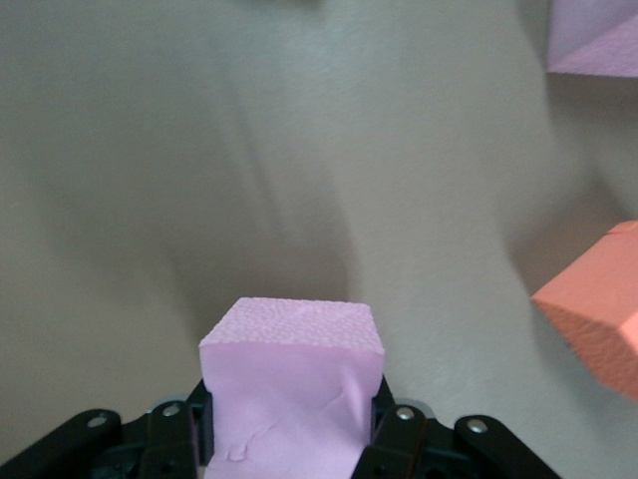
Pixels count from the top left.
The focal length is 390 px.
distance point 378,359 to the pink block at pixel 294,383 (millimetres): 28
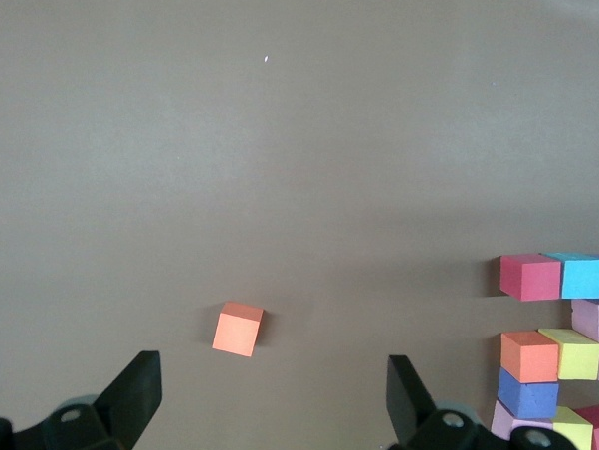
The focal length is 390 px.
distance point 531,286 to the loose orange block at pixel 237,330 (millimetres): 452
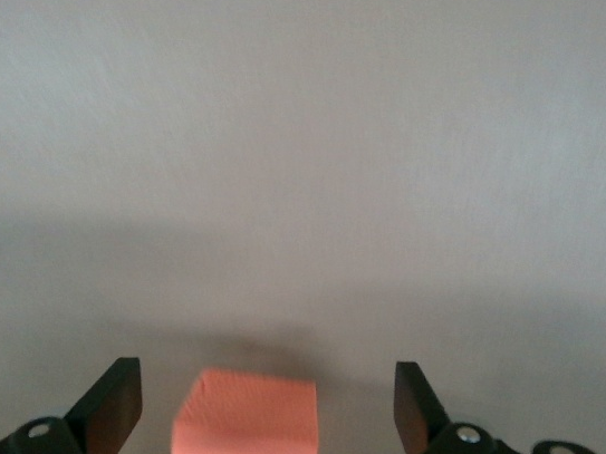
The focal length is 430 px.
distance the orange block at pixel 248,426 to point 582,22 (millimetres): 245
